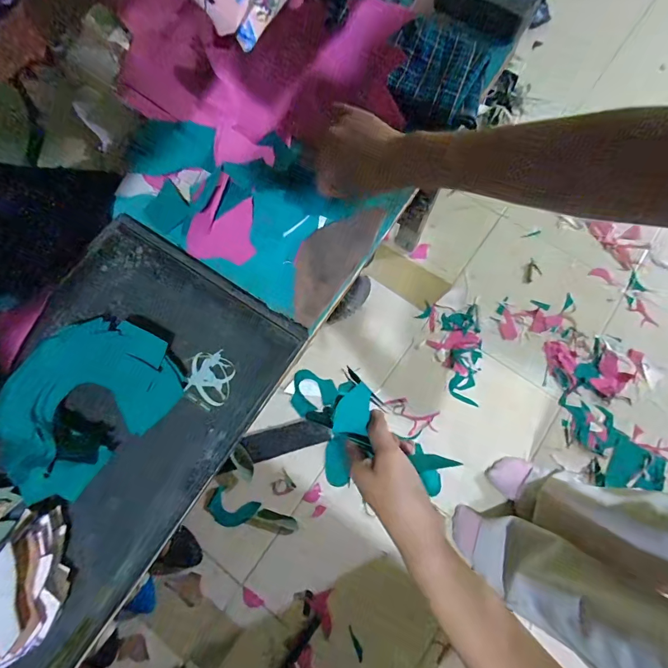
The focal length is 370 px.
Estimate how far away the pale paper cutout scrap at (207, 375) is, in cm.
34.2
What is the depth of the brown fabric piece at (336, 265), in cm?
39.3
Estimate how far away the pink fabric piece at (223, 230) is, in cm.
38.8
